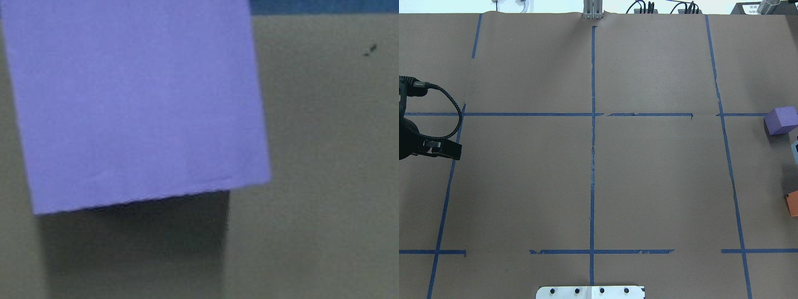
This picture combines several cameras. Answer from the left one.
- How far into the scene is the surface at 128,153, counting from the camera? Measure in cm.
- Around 13.7 cm.
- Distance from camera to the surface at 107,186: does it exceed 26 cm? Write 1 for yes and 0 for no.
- 0
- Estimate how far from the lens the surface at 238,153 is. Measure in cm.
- Around 14.0 cm.
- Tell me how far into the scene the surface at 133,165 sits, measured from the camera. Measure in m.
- Around 0.137 m.
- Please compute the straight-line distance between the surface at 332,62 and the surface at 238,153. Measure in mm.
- Around 80 mm.
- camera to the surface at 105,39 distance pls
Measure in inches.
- Around 5.4 in.
